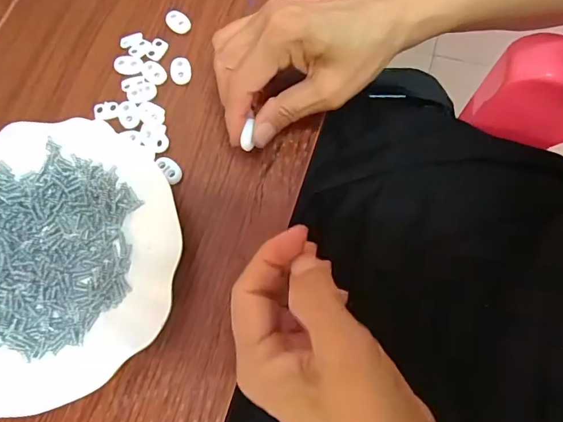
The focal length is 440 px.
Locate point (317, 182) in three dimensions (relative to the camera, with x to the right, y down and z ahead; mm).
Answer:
(39, -31, 471)

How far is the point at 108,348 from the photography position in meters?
0.266

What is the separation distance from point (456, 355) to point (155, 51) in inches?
14.31

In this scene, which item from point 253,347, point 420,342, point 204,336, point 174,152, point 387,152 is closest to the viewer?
point 253,347

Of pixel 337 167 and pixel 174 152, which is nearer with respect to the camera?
pixel 174 152

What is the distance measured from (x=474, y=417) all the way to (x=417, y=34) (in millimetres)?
302

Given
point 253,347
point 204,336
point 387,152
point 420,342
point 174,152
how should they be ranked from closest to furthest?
1. point 253,347
2. point 204,336
3. point 174,152
4. point 420,342
5. point 387,152

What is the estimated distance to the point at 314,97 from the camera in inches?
10.91

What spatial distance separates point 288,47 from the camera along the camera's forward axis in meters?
0.255

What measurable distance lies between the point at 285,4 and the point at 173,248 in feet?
0.543

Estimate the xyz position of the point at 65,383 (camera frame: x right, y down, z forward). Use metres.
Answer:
(-0.126, 0.100, 0.259)

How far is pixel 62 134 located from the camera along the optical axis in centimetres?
31.3

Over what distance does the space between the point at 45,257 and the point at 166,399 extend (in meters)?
0.123

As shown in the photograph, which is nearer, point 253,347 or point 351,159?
point 253,347

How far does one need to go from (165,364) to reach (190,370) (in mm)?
17

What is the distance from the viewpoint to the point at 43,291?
11.33 inches

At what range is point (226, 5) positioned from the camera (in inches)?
14.59

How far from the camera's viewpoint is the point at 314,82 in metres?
0.276

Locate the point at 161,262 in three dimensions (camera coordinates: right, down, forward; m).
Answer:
(-0.076, 0.032, 0.279)

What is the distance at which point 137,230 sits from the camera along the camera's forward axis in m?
0.296

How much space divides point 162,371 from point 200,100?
0.195 m

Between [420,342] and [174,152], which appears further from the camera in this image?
[420,342]

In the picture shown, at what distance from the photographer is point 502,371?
37.2cm
